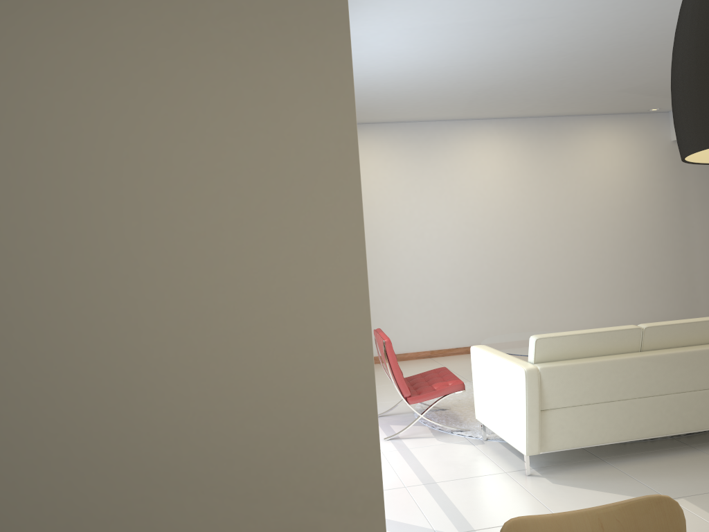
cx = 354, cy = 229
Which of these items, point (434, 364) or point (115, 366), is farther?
point (434, 364)

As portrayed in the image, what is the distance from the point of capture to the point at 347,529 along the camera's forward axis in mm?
2146

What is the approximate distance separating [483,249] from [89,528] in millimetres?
6960

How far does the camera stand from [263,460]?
6.90 ft

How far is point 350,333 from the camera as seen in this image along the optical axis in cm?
217

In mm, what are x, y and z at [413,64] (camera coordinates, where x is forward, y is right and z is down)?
(5568, 538, -1505)

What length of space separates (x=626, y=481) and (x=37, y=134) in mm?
3811

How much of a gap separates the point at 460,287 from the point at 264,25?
660 centimetres

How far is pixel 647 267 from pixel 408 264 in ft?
11.6

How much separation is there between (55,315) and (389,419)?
4.03 meters

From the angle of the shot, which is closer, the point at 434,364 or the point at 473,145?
the point at 434,364

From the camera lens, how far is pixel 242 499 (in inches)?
82.2

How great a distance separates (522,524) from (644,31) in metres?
4.73

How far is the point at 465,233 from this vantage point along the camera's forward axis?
27.4 ft

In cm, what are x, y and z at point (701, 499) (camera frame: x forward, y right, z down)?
(352, 199, 155)

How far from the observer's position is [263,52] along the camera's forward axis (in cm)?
215

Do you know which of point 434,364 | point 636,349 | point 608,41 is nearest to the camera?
point 636,349

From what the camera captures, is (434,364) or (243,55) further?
(434,364)

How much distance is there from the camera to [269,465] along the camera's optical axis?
83.0 inches

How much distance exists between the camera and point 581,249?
341 inches

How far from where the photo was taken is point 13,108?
78.9 inches

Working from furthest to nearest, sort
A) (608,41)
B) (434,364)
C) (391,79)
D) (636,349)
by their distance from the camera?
(434,364), (391,79), (608,41), (636,349)

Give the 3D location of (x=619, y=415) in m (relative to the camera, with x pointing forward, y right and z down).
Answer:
(4.08, 1.76, 1.24)
